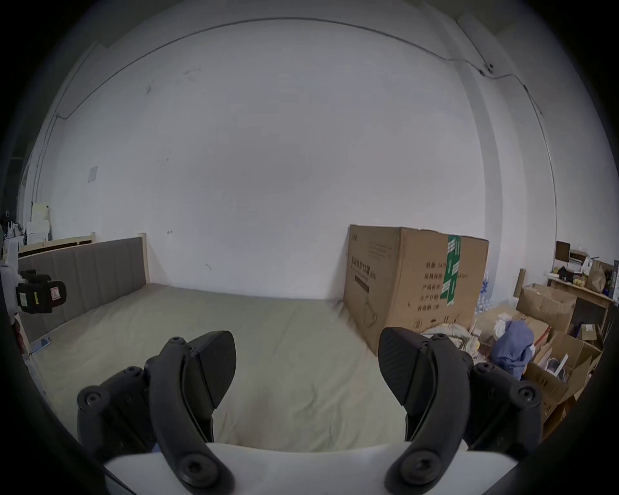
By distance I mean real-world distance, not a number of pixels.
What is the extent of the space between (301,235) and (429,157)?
1.156 metres

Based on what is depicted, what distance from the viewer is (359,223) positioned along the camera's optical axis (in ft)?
3.781

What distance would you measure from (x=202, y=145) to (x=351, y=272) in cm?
131.5

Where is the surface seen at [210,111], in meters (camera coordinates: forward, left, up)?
(0.966, 0.733, 1.008)

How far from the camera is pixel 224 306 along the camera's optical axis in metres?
0.931

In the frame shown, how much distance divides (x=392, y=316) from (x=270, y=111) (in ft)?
4.502

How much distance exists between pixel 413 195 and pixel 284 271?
1049 mm

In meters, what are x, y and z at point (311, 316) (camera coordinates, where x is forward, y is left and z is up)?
(0.923, -0.008, -0.363)

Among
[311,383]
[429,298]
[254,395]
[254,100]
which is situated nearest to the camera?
[254,395]

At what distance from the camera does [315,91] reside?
39.42 inches

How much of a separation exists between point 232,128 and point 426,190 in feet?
4.775

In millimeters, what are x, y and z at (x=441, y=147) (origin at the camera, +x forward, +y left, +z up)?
(1095, -1075, 826)

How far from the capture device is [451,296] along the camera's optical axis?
0.585 meters

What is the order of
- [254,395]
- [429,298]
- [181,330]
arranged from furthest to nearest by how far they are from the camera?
[181,330]
[429,298]
[254,395]

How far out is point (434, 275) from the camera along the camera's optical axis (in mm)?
567

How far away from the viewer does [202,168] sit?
1.030 meters

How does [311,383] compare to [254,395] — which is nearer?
[254,395]

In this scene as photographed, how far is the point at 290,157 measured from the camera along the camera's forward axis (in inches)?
42.02

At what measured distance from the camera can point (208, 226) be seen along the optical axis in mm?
1087

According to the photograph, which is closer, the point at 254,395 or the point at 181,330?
the point at 254,395

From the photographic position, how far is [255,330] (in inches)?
29.18

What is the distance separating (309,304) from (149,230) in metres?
1.310
